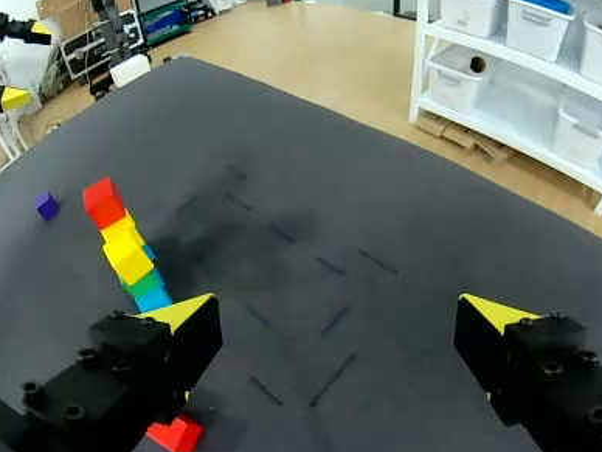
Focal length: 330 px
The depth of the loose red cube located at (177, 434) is 20.6 cm.
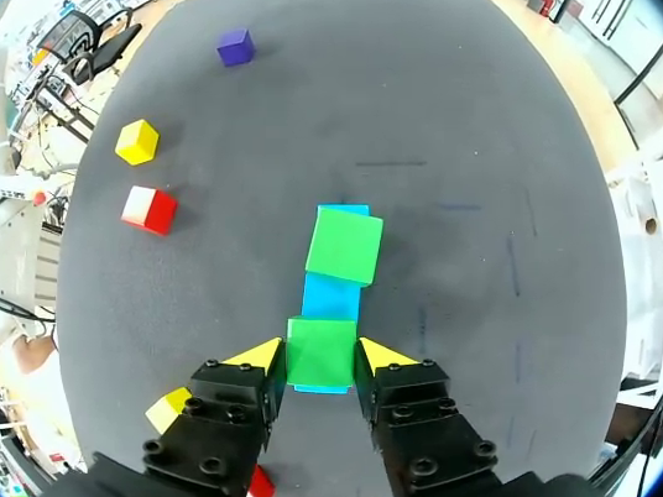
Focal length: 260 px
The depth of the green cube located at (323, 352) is 9.7 cm.
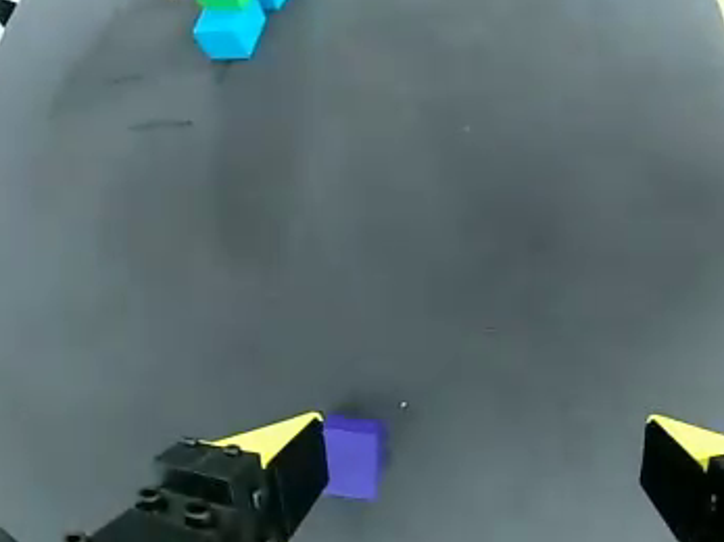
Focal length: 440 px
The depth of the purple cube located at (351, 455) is 17.3 cm.
